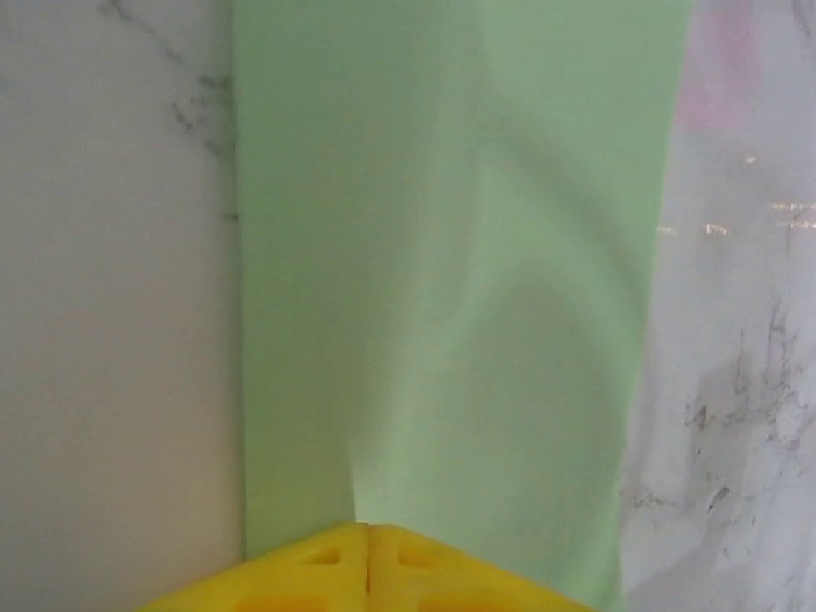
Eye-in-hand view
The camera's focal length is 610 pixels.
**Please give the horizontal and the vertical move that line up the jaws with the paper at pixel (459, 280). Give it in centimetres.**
Right 1.3cm; up 3.8cm

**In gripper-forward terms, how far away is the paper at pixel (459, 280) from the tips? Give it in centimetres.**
2.1cm

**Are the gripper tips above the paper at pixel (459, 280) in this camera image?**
No

